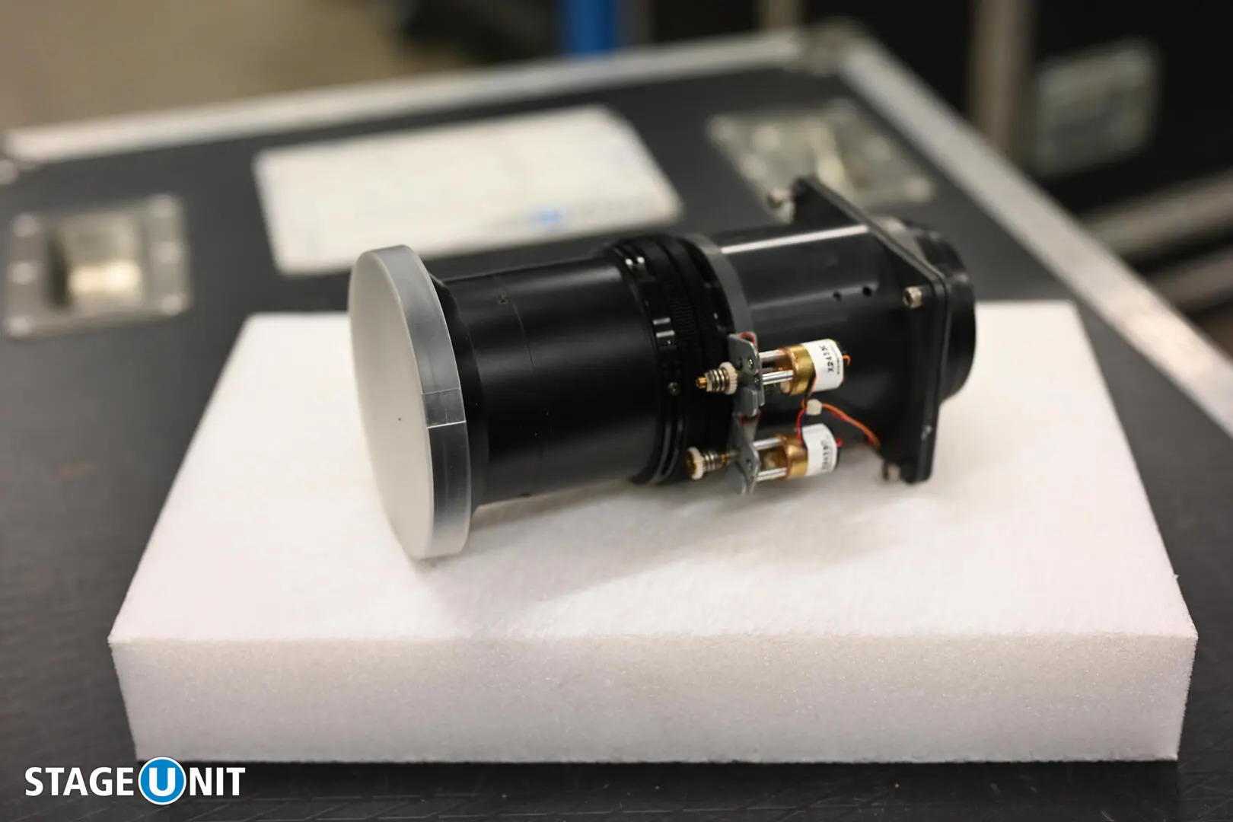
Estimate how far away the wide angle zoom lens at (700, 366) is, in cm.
83.1
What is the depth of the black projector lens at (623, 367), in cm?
83.1
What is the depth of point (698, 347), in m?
0.76
